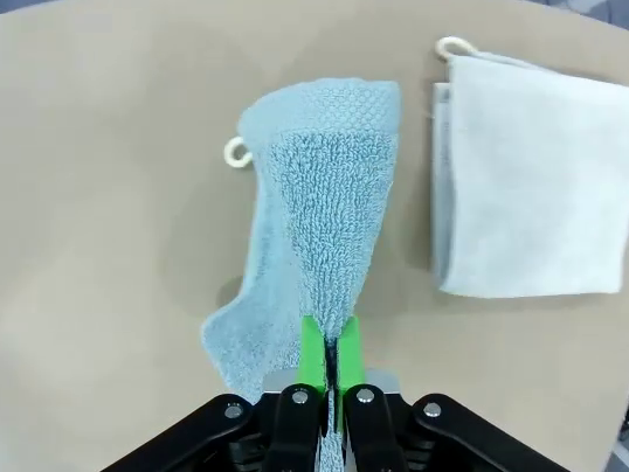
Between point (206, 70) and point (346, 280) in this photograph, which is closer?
point (346, 280)

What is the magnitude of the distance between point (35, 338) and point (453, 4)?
449 millimetres

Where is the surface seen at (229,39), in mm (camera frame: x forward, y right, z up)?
(283, -62, 144)

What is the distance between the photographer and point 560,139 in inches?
11.22

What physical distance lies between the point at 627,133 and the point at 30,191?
49.9 centimetres

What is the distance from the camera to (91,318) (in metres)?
0.312

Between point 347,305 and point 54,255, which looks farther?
point 54,255

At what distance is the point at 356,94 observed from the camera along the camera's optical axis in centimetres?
12.3

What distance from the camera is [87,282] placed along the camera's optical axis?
30.7 centimetres

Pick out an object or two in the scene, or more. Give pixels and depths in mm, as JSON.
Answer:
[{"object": "light blue towel", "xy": [319, 174], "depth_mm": 127}]

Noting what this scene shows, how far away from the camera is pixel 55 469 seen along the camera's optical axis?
337mm

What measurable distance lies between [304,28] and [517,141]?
0.179 metres

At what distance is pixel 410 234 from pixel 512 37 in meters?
0.181

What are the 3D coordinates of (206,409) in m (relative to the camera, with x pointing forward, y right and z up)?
(0.099, -0.027, -0.044)

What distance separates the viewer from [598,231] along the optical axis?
0.291 m

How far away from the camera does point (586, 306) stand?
0.329m

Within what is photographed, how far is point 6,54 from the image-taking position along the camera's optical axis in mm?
273

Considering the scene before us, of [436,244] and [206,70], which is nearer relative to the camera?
[206,70]
